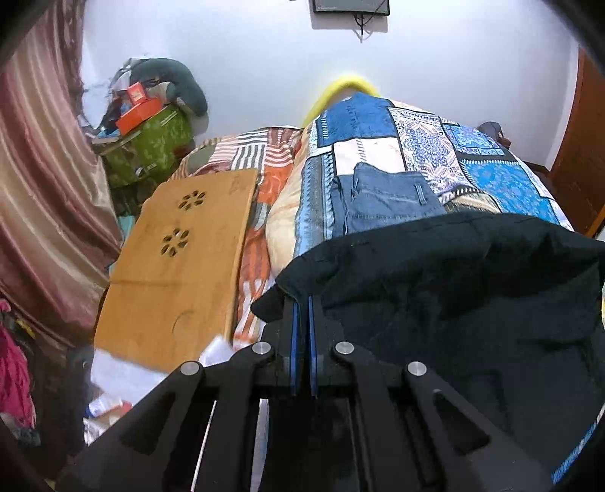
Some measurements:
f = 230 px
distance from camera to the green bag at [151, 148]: 93.3 centimetres
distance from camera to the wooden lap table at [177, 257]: 42.7 centimetres
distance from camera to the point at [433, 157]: 47.4 centimetres
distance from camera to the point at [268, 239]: 42.9 centimetres
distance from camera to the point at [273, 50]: 95.0 centimetres
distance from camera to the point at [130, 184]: 114.8 centimetres
